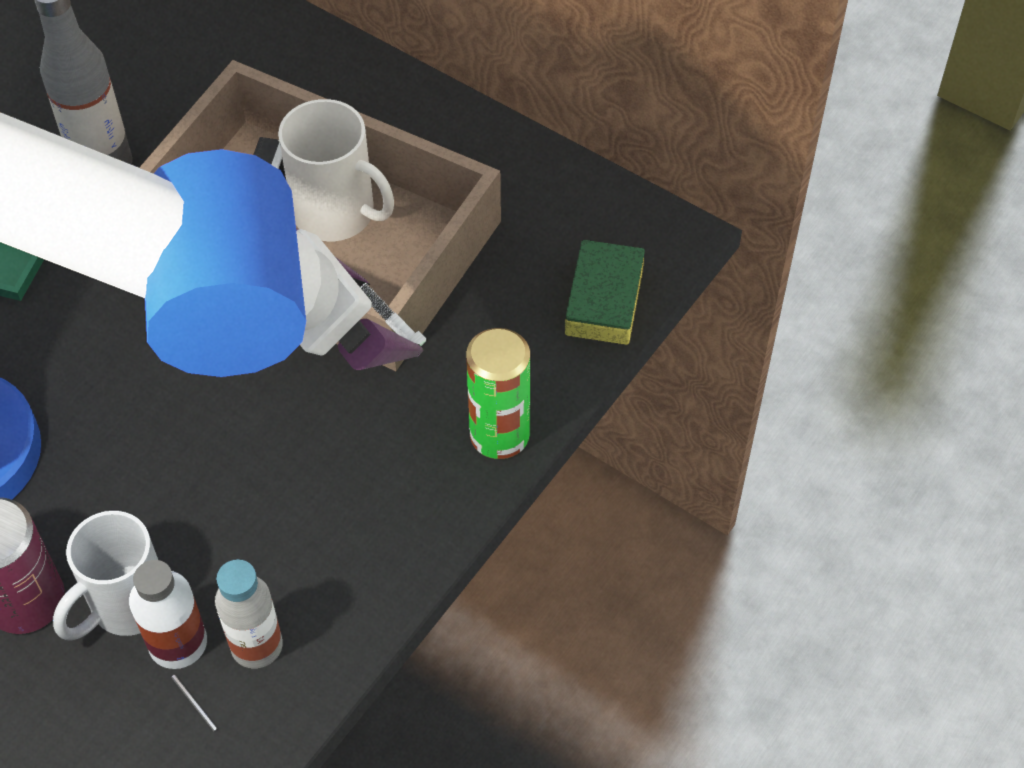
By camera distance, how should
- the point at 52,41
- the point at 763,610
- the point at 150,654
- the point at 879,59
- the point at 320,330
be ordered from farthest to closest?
the point at 879,59 → the point at 763,610 → the point at 52,41 → the point at 150,654 → the point at 320,330

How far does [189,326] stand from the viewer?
1161 mm

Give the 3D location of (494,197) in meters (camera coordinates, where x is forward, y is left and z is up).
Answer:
(1.628, 0.017, 0.176)

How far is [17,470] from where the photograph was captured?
1.486 meters

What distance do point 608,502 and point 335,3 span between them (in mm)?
790

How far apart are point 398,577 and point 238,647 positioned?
0.153 m

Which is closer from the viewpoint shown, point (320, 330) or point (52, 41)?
point (320, 330)

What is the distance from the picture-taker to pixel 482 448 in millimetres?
1515

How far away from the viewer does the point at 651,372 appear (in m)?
2.168

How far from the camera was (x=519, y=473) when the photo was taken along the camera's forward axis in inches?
59.76

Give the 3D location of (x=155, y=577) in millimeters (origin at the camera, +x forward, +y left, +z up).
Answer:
(1332, 276, -150)

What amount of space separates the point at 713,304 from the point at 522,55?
1.191 feet

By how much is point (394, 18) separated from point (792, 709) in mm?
1002

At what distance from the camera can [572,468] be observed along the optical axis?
94.93 inches

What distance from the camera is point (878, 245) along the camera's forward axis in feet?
8.618

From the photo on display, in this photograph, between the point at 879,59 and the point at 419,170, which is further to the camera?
the point at 879,59

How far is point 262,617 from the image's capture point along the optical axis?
1.353m
